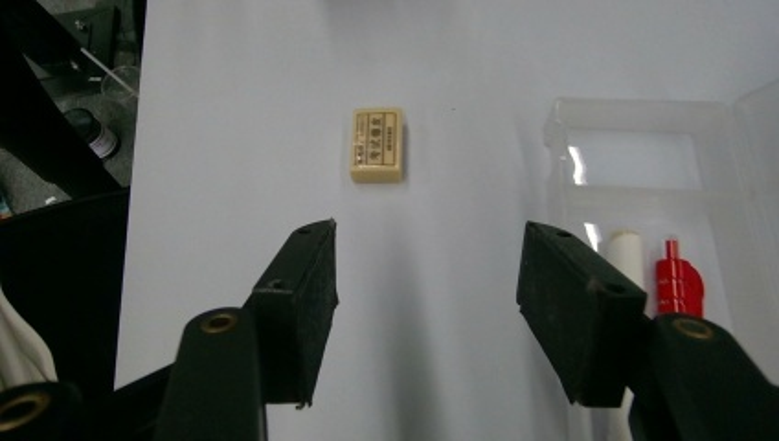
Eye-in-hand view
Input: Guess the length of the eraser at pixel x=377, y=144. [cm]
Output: 3.4
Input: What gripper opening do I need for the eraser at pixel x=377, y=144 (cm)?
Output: 2.3
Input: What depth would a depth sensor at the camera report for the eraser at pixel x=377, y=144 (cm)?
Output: 17.8
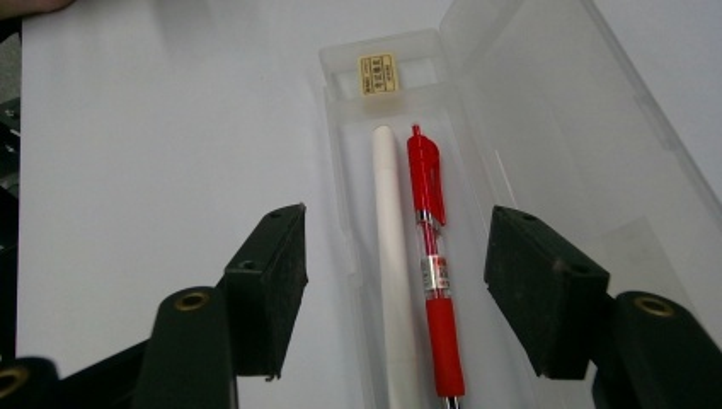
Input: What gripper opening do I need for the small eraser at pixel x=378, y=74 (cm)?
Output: 2.1
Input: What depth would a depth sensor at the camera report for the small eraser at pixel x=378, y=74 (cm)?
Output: 21.4
